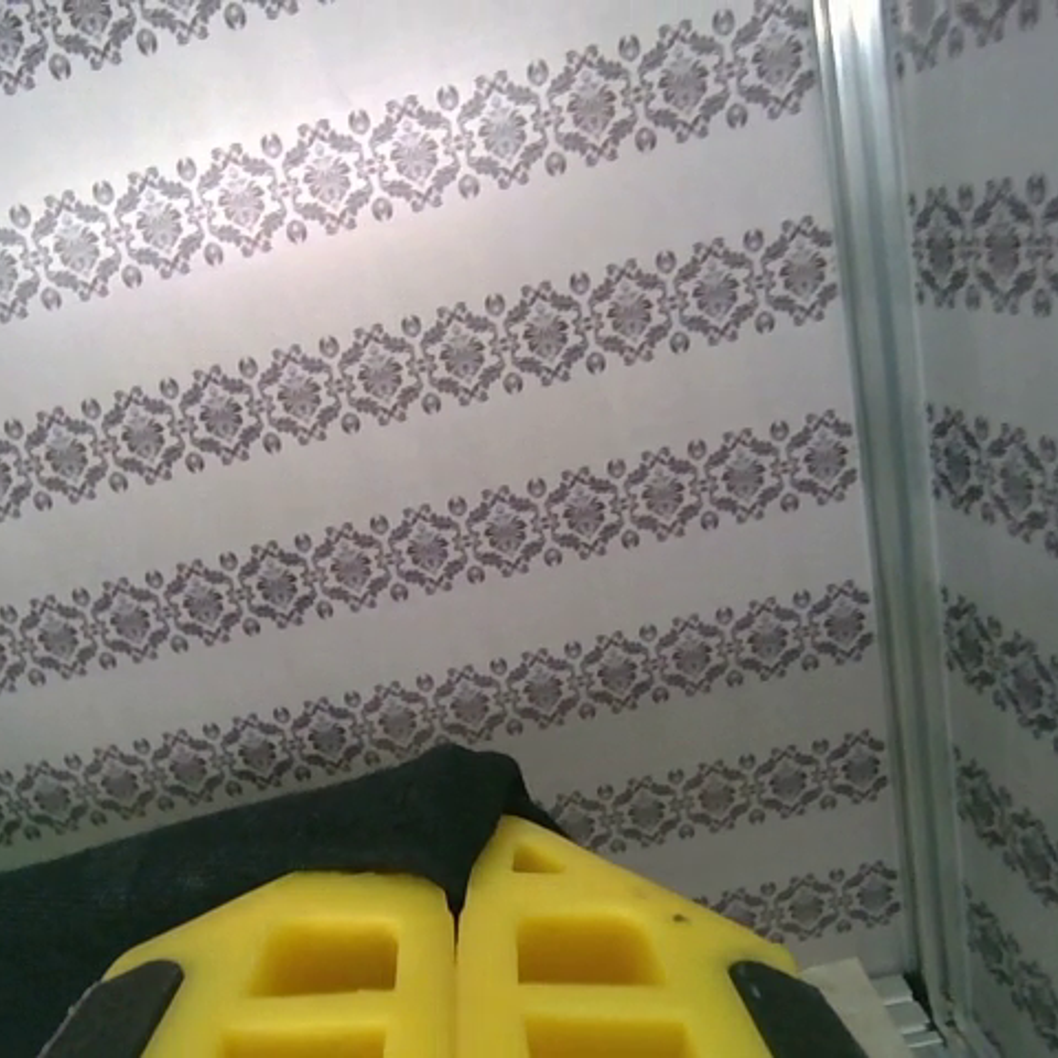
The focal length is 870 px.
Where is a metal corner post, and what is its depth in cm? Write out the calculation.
Location: (867, 166)
Edges: (872, 522), (931, 516)
Size in the image = √((931 − 872)² + (522 − 516)²) = 59 px
Actual size ≈ 4.0 cm
Distance = focal length × actual size / size in the image = 870 × 4.0 / 59 = 59.0 cm
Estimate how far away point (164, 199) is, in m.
0.576
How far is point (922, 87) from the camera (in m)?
0.498
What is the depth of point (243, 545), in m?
0.651
